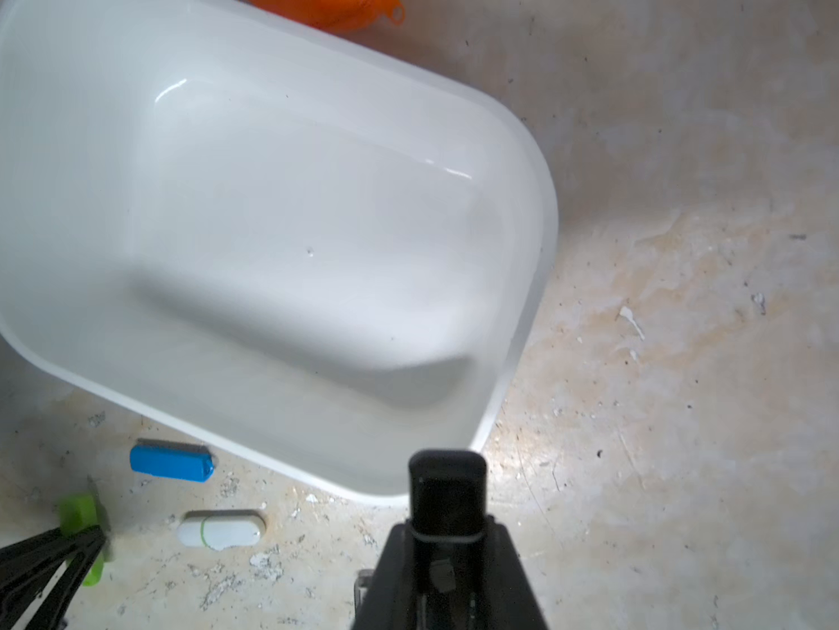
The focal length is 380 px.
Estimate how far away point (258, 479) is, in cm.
24.7
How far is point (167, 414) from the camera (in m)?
0.173
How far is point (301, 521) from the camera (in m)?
0.248
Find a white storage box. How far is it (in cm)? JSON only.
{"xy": [64, 246], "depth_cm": 21.2}
